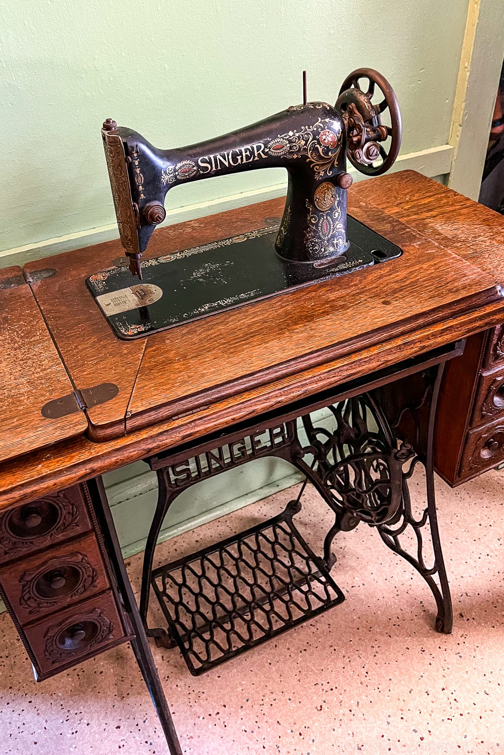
Query: Measure the straight-line distance from the hinge plate seen at [79, 401] to the cast iron leg seen at [418, 524]. (in feet) Tell me briefly.
Result: Looks like 1.8 ft.
Query: What depth would a depth sensor at the camera report for the cast iron leg seen at [418, 524] in feet? Tell me briefly.
Result: It's 4.2 ft away.
Query: How far is the black metal bed plate seen at [220, 279] from where the picture was taken in feet? Tell me briefly.
Result: 3.6 ft, roughly.
Query: Which is further off, the antique sewing machine seen at [269, 250] or the hinge plate seen at [79, 401]? Tell me briefly.
Result: That would be the antique sewing machine.
Query: What's farther from the viewpoint: the spot at pixel [456, 105] or the spot at pixel [309, 340]? Tell me briefly.
Result: The spot at pixel [456, 105] is further away.
Query: Please report the distance between the lens and the spot at pixel [177, 588]. (in feet) Tell me briefly.
Result: Around 4.8 ft.
Query: If I drew a straight line from the black metal bed plate seen at [220, 279] to the antique sewing machine seen at [269, 250], how long would it be in feet? Tell me briefly.
Result: My estimate is 0.3 ft.
Query: In this picture, how far from the camera is the spot at pixel [263, 502] in feet? Tell me briefly.
Result: The spot at pixel [263, 502] sits about 5.3 ft away.
